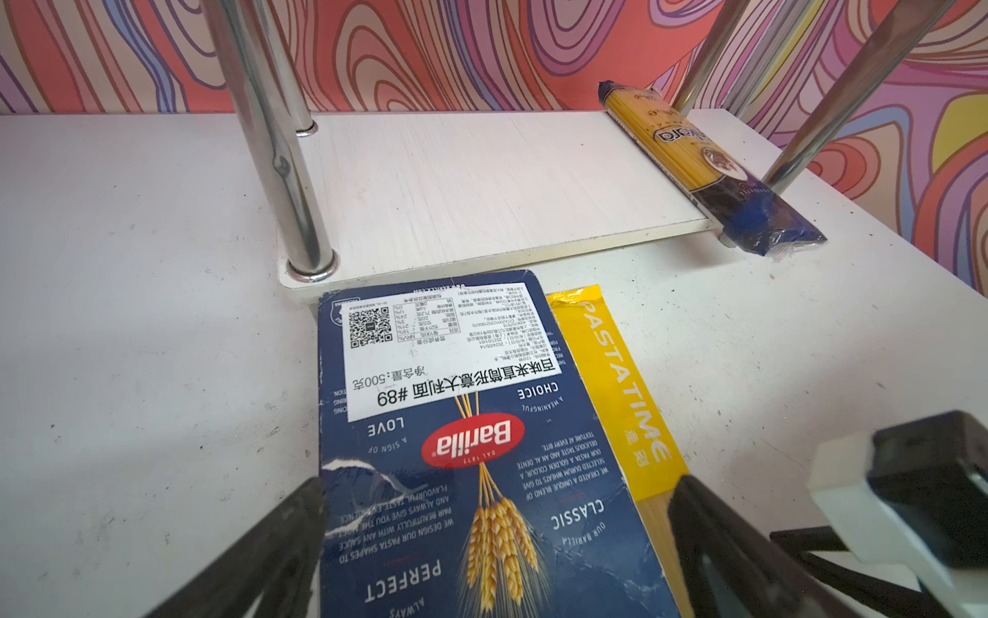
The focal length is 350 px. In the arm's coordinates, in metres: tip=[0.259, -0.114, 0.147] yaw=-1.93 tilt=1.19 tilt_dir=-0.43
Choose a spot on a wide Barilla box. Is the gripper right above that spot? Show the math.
Wide Barilla box: pixel (485, 516)
Where the gripper would land: (467, 541)
Gap right in the image ≈ 0.008 m
Gap up in the image ≈ 0.009 m
Image right, in the arm's axes = (cos(yaw), sin(yaw)) = (cos(-1.93), sin(-1.93)) = (-0.352, -0.936)
Image up, in the arm's axes = (-sin(yaw), cos(yaw)) = (0.936, -0.352)
Move = gap right × image right + gap up × image up = 0.008 × (-0.352, -0.936) + 0.009 × (0.936, -0.352) = (0.006, -0.011) m
Goal = tip + move = (0.259, -0.114) + (0.006, -0.011) = (0.265, -0.125) m
Distance to move = √(0.006² + (-0.011)²) = 0.013 m
Lined up (within 0.02 m)? 0.013 < 0.02, so yes
